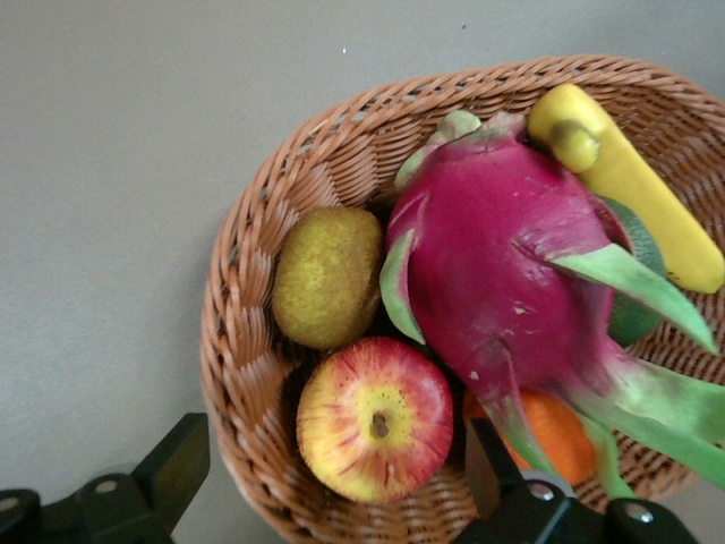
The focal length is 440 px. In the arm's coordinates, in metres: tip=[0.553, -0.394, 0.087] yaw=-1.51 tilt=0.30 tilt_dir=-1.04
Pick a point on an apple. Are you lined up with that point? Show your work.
Apple: pixel (376, 405)
Spot straight below the gripper: (332, 433)
Offset right in the picture ≈ 0.020 m
Offset up in the picture ≈ 0.009 m
Picture right, in the arm's axes = (cos(yaw), sin(yaw)) = (cos(-1.51), sin(-1.51)) = (0.061, -0.998)
Picture up, in the arm's axes = (-sin(yaw), cos(yaw)) = (0.998, 0.061)
Move = offset right × picture right + offset up × picture up = 0.020 × (0.061, -0.998) + 0.009 × (0.998, 0.061) = (0.010, -0.019) m
Goal = tip + move = (0.553, -0.394) + (0.010, -0.019) = (0.563, -0.413) m
Length of the move = √(0.010² + (-0.019)²) = 0.021 m
Lined up (within 0.02 m)? 0.021 ≥ 0.02, so no
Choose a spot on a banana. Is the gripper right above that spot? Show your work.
Banana: pixel (570, 124)
Spot straight below the gripper: (332, 433)
Offset right in the picture ≈ 0.095 m
Offset up in the picture ≈ 0.122 m
Picture right, in the arm's axes = (cos(yaw), sin(yaw)) = (cos(-1.51), sin(-1.51)) = (0.061, -0.998)
Picture up, in the arm's axes = (-sin(yaw), cos(yaw)) = (0.998, 0.061)
Move = offset right × picture right + offset up × picture up = 0.095 × (0.061, -0.998) + 0.122 × (0.998, 0.061) = (0.128, -0.087) m
Goal = tip + move = (0.553, -0.394) + (0.128, -0.087) = (0.681, -0.481) m
Length of the move = √(0.128² + (-0.087)²) = 0.155 m
Lined up (within 0.02 m)? 0.155 ≥ 0.02, so no
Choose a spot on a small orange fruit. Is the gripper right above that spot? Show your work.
Small orange fruit: pixel (557, 430)
Spot straight below the gripper: (332, 433)
Offset right in the picture ≈ 0.108 m
Offset up in the picture ≈ -0.011 m
Picture right, in the arm's axes = (cos(yaw), sin(yaw)) = (cos(-1.51), sin(-1.51)) = (0.061, -0.998)
Picture up, in the arm's axes = (-sin(yaw), cos(yaw)) = (0.998, 0.061)
Move = offset right × picture right + offset up × picture up = 0.108 × (0.061, -0.998) + (-0.011) × (0.998, 0.061) = (-0.004, -0.108) m
Goal = tip + move = (0.553, -0.394) + (-0.004, -0.108) = (0.549, -0.502) m
Length of the move = √((-0.004)² + (-0.108)²) = 0.108 m
Lined up (within 0.02 m)? 0.108 ≥ 0.02, so no
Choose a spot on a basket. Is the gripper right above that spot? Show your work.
Basket: pixel (341, 159)
Spot straight below the gripper: (332, 433)
Offset right in the picture ≈ 0.010 m
Offset up in the picture ≈ 0.119 m
Picture right, in the arm's axes = (cos(yaw), sin(yaw)) = (cos(-1.51), sin(-1.51)) = (0.061, -0.998)
Picture up, in the arm's axes = (-sin(yaw), cos(yaw)) = (0.998, 0.061)
Move = offset right × picture right + offset up × picture up = 0.010 × (0.061, -0.998) + 0.119 × (0.998, 0.061) = (0.119, -0.003) m
Goal = tip + move = (0.553, -0.394) + (0.119, -0.003) = (0.672, -0.397) m
Length of the move = √(0.119² + (-0.003)²) = 0.119 m
Lined up (within 0.02 m)? 0.119 ≥ 0.02, so no
